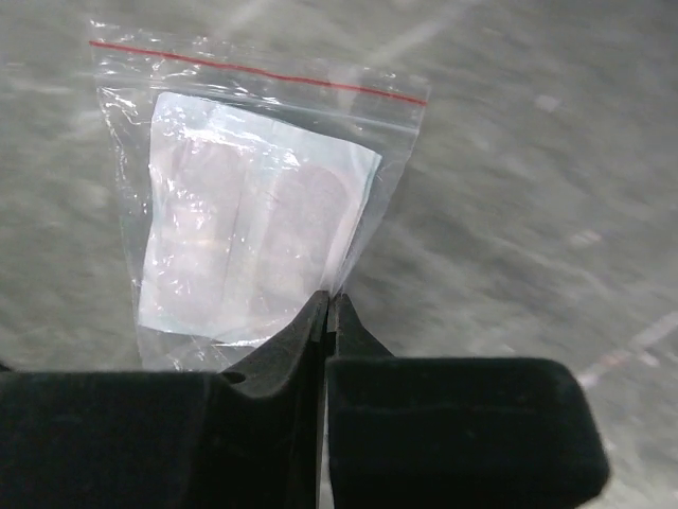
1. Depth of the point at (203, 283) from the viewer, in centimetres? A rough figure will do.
It's 15 cm away.
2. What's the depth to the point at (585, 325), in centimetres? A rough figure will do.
Estimated at 15 cm.
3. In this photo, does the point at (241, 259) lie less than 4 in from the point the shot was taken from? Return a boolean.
false
